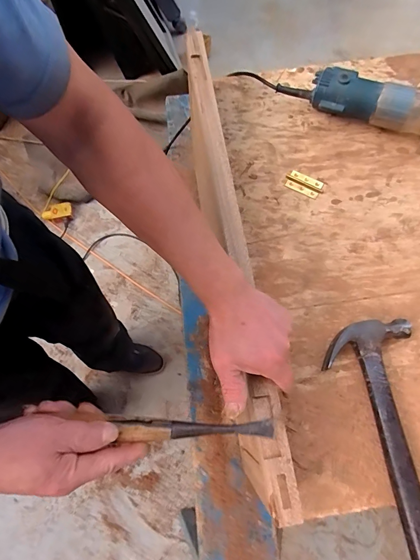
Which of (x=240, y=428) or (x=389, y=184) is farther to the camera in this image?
(x=389, y=184)

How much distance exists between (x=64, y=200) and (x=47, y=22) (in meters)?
1.235

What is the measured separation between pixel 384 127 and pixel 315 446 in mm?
557

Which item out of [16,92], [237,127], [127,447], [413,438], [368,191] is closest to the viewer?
[16,92]

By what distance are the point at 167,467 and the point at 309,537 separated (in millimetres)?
469

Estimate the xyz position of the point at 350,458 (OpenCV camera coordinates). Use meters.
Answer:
(0.184, 0.234, 0.449)

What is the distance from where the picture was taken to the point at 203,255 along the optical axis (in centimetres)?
34.5

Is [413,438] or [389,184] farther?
[389,184]

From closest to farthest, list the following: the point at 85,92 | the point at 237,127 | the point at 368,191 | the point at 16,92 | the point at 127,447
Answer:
the point at 16,92, the point at 85,92, the point at 127,447, the point at 368,191, the point at 237,127

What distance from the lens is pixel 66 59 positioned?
0.860ft

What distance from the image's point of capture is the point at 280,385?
0.373 m

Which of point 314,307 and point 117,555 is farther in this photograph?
point 117,555

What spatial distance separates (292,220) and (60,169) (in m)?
1.153

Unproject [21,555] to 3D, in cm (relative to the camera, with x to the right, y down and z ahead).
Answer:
(-55.5, 81.3, 100.8)

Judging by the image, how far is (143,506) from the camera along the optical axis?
1.048 metres

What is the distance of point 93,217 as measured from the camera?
1408 millimetres

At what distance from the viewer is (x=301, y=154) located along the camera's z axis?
63.0 centimetres

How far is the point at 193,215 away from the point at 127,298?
101.7 centimetres

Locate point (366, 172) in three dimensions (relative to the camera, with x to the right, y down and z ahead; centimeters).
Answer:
(28.0, -19.3, 61.1)

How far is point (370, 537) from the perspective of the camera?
1.007 meters

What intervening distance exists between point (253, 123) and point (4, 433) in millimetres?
620

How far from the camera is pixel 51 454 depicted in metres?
0.286

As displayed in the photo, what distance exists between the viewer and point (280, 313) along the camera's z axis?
387 mm
